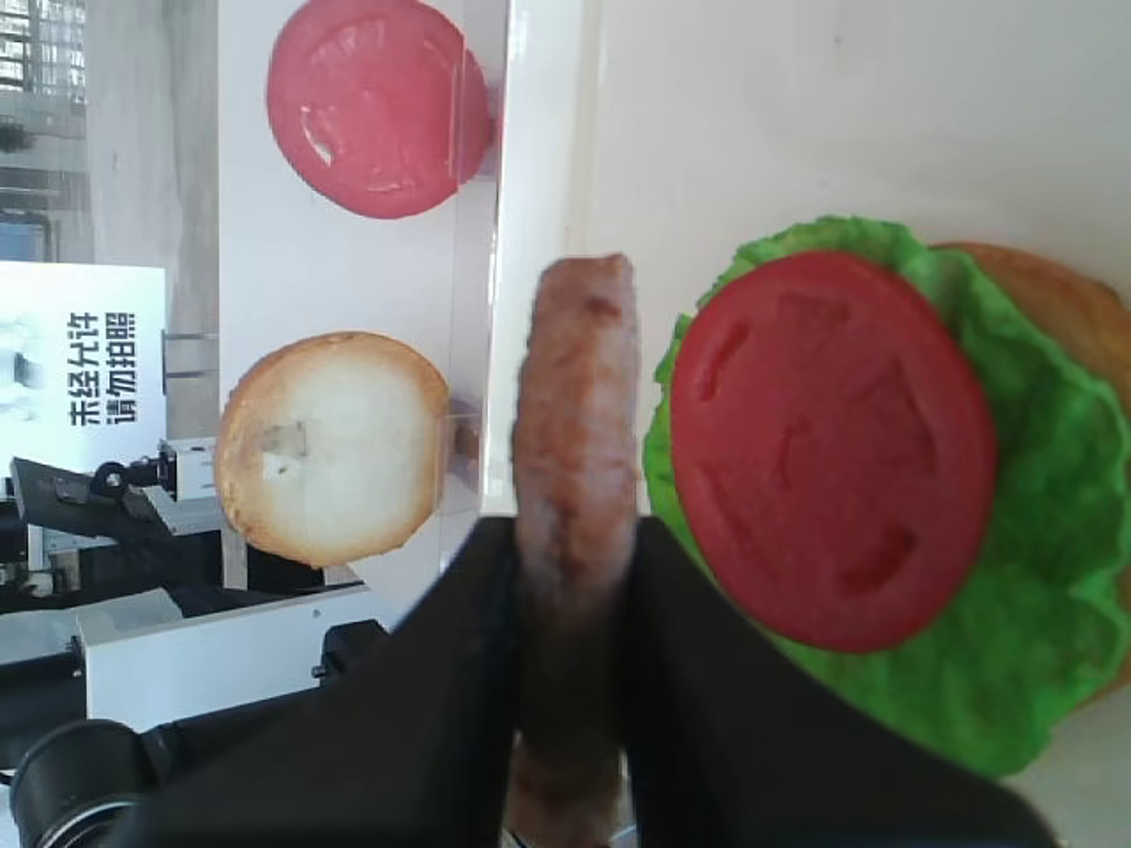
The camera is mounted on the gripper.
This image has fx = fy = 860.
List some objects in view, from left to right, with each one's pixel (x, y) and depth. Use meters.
1. white paper sign: [82, 345]; 2.892 m
2. brown bread bun: [331, 451]; 0.334 m
3. red tomato slice: [380, 106]; 0.314 m
4. red tomato slice: [834, 449]; 0.178 m
5. green lettuce leaf: [1039, 626]; 0.156 m

